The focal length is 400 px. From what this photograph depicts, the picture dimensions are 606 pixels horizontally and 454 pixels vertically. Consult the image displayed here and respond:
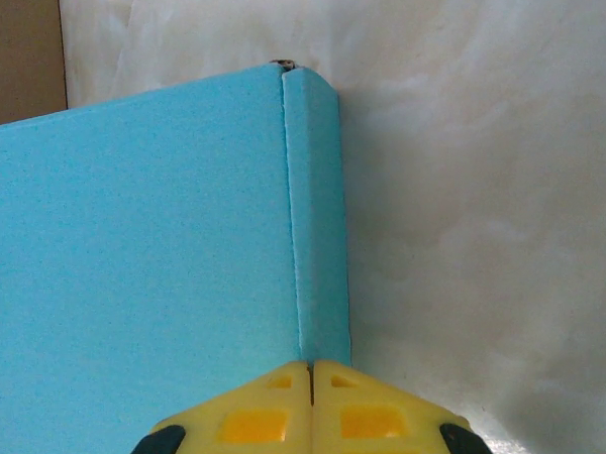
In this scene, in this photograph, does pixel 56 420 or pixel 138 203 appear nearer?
pixel 138 203

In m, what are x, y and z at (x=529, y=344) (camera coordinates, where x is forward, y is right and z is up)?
(0.080, 0.047, -0.024)

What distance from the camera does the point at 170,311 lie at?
11.3cm

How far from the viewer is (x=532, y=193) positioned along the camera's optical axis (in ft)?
0.252

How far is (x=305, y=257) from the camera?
3.66 inches

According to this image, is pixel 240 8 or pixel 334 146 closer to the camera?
pixel 334 146

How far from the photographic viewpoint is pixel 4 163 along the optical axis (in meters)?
0.132

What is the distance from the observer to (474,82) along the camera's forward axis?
0.083 meters

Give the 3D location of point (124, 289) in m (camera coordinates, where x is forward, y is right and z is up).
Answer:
(0.121, -0.054, -0.019)

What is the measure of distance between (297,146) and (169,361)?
7.3 cm

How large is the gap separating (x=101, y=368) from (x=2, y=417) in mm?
70

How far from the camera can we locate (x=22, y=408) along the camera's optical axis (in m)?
0.152

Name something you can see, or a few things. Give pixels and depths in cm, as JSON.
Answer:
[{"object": "narrow folded strip", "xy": [319, 209], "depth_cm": 9.6}]

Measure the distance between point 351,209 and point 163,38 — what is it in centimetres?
13.2

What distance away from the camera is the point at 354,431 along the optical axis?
70mm

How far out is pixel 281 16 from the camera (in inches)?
4.87

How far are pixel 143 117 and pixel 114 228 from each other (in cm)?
3.4

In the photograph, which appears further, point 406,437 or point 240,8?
point 240,8
